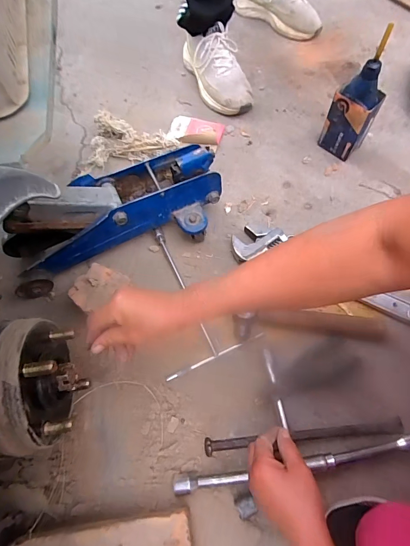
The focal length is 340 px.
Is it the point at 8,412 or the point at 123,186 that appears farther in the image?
the point at 123,186

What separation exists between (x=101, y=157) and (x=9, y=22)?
13.44 inches

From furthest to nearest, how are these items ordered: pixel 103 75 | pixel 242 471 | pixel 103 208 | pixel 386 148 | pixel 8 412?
pixel 103 75, pixel 386 148, pixel 103 208, pixel 242 471, pixel 8 412

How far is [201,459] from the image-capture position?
0.505 metres

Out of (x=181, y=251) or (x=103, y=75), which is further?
(x=103, y=75)

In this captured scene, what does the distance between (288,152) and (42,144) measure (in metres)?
0.534

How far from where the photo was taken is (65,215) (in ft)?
1.785

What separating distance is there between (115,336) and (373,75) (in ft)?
1.988

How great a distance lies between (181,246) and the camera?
658mm

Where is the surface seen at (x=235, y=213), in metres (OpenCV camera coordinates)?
(0.062, -0.122, 0.690)

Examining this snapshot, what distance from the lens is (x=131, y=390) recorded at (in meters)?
0.542

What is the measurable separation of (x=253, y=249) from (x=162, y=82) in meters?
0.536

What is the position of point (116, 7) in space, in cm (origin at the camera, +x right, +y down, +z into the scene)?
(-26.8, -79.8, 102.2)

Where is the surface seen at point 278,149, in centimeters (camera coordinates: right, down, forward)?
(16.4, -27.5, 75.8)

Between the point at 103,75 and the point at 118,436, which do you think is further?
the point at 103,75

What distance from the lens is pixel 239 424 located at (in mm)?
525

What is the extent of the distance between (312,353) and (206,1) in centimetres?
73.3

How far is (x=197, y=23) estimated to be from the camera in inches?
28.94

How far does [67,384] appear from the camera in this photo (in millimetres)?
367

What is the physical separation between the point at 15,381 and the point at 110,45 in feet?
3.139

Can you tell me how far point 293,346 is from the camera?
56.2 cm

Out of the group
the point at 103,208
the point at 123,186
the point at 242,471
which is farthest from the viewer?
the point at 123,186

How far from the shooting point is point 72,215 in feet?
1.800
